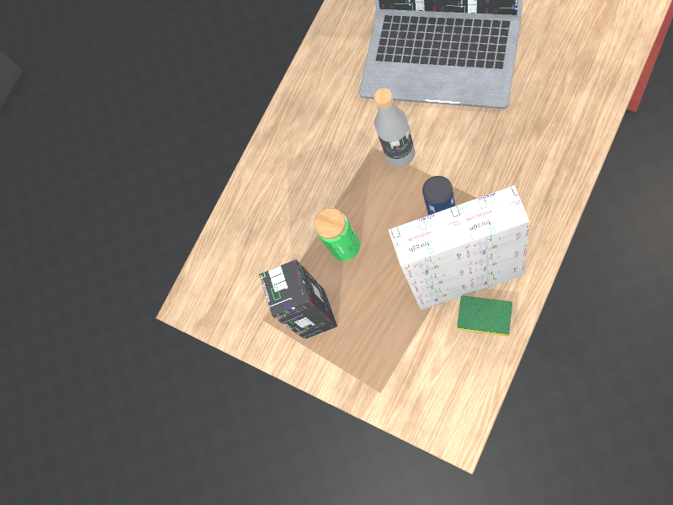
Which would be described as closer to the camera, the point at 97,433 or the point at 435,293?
the point at 435,293

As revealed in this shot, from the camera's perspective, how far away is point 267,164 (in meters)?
1.48

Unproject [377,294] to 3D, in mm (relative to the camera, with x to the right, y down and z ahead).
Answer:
(78, 79, 1341)

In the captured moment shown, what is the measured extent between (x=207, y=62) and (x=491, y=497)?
5.255 feet

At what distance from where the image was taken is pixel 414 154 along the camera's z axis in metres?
1.40

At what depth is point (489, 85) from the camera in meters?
1.41

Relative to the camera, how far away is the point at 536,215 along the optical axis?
4.344ft

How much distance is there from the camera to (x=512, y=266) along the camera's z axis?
1.21 meters

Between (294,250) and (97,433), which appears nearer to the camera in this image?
(294,250)

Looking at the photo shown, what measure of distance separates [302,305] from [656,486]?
1.10 m

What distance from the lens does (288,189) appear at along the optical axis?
145.0cm

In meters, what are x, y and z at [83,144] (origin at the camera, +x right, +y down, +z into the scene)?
(-0.846, -0.362, 2.357)

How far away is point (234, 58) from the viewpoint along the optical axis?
7.645 ft

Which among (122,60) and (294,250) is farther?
(122,60)

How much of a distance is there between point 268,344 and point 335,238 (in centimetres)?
26.2

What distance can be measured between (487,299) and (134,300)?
1.25 metres

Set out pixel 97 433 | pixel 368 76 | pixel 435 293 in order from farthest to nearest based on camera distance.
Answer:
pixel 97 433
pixel 368 76
pixel 435 293

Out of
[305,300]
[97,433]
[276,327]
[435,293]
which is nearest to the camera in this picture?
[305,300]

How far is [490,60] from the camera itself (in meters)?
1.43

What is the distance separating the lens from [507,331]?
4.092ft

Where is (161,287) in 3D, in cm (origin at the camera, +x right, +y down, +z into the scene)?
(-53.2, 10.6, 213.8)

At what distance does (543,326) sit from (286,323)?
2.998ft

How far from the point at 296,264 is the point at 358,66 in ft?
1.79
